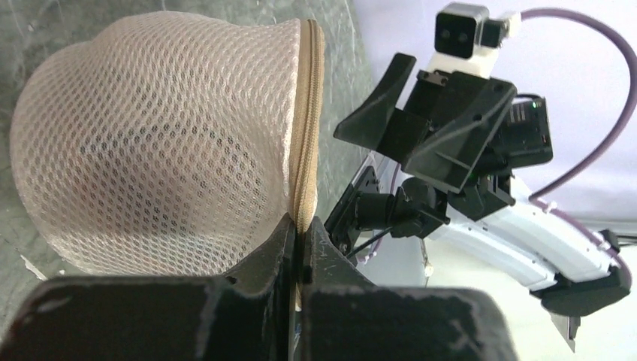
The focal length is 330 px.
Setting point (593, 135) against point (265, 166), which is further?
point (593, 135)

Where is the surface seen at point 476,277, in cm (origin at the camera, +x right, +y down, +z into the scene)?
(49.0, 29.1, 99.3)

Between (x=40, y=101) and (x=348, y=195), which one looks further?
(x=348, y=195)

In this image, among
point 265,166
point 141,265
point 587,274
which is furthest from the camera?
point 587,274

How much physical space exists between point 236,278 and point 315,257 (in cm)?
2.5

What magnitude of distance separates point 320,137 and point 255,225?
0.36 metres

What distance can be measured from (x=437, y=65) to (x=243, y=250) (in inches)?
10.93

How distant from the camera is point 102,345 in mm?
30

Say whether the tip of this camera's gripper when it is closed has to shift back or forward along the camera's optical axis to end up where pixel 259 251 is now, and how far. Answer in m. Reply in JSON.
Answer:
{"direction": "back", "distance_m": 0.051}

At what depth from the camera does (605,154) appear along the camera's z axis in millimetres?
614

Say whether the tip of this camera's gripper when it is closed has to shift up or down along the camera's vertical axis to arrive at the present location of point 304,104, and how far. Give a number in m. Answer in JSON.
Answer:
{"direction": "up", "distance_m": 0.047}

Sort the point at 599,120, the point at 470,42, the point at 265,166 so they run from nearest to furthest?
the point at 265,166 → the point at 470,42 → the point at 599,120

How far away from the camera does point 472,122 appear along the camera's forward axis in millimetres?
257

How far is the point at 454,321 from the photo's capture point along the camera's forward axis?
0.03 m

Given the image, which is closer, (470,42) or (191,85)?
(191,85)

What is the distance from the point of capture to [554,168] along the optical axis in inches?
26.09

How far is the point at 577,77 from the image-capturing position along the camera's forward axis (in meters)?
0.56

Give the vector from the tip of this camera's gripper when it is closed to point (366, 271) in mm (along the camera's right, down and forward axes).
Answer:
(101, 154, 472)

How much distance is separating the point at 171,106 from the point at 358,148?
1.588 feet

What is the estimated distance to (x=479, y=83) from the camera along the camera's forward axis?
278mm

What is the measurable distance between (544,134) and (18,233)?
432 millimetres

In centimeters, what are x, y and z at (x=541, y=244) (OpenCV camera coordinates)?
(30.3, 8.3, 43.4)

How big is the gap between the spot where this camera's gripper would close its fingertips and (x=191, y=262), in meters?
0.06

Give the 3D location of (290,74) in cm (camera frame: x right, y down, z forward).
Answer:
(-1.1, -4.3, 12.8)

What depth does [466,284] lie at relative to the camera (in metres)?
1.02

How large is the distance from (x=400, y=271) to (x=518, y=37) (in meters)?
0.55

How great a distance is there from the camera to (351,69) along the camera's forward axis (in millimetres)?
579
